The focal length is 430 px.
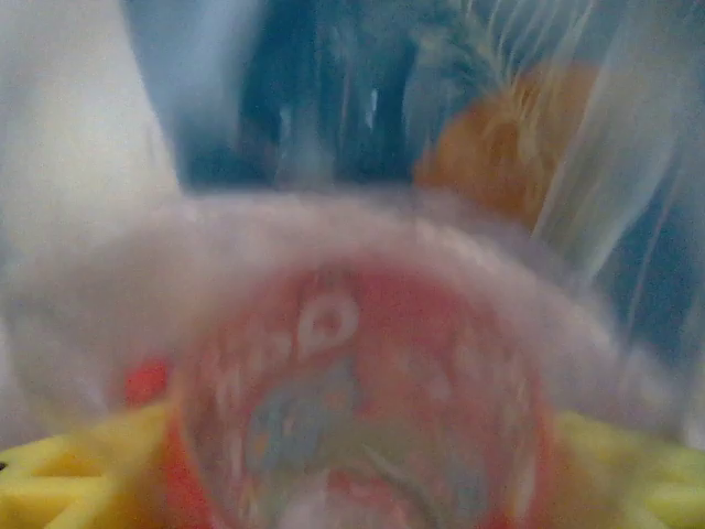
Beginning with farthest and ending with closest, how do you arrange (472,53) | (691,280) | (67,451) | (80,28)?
(691,280) → (472,53) → (80,28) → (67,451)

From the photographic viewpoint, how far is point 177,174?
0.25 metres

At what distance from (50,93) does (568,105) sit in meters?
0.28

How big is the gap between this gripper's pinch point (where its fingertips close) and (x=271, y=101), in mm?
186

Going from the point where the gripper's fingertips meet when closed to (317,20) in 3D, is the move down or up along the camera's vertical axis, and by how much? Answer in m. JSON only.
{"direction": "up", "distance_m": 0.149}

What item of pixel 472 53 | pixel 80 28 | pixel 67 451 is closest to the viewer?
pixel 67 451

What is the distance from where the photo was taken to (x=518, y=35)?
223mm

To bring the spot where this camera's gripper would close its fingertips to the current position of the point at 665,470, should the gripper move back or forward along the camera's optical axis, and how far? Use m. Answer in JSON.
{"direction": "back", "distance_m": 0.026}

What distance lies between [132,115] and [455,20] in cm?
17.1

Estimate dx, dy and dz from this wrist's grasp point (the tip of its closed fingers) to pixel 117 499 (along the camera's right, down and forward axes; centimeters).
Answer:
(-3.3, -0.2, -3.6)

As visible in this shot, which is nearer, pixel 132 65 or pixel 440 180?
pixel 132 65

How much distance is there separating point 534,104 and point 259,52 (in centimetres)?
16.1

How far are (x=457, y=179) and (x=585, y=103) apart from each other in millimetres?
87

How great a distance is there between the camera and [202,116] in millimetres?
229

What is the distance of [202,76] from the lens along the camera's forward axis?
21.4cm

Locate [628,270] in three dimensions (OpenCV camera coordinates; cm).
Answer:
(19.5, 0.4, 30.1)

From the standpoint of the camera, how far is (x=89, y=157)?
0.24m

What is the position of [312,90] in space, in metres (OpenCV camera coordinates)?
(-0.020, -0.092, 0.228)

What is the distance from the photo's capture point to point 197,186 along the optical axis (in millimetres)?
262

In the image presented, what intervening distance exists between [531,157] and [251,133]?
18.0 centimetres

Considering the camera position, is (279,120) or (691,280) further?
(691,280)

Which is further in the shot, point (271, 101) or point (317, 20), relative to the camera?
point (271, 101)

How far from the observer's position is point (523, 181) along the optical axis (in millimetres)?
300

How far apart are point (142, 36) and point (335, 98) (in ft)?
0.31

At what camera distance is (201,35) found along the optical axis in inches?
7.88

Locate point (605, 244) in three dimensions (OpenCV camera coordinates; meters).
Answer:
(0.182, -0.015, 0.307)

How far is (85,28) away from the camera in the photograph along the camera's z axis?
190 millimetres
